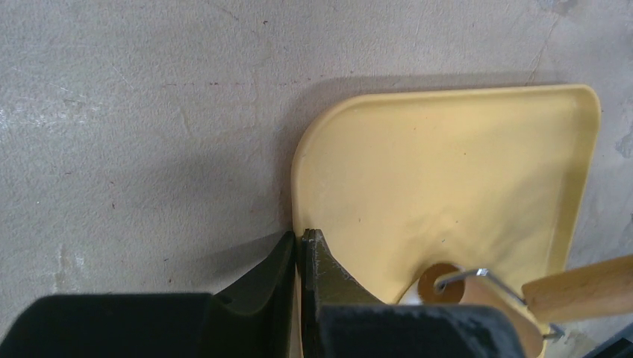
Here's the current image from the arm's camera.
How far does the spot at (210, 251) lie from the point of view of this shot?
a) 286 millimeters b) 137 millimeters
b
Tell me if the spot at (520, 183) is farther away than the spot at (129, 103).
a) No b) Yes
b
Distance between the spot at (210, 251) and the spot at (520, 183) please
a) 101 millimeters b) 396 millimeters c) 200 millimeters d) 784 millimeters
c
From the camera's point of view, is the spot at (303, 76) or the spot at (583, 156) farther away?
a) the spot at (303, 76) b) the spot at (583, 156)
b
Guess how far the spot at (334, 236) is from the lens.
a) 338 millimeters b) 714 millimeters c) 1507 millimeters d) 160 millimeters
d
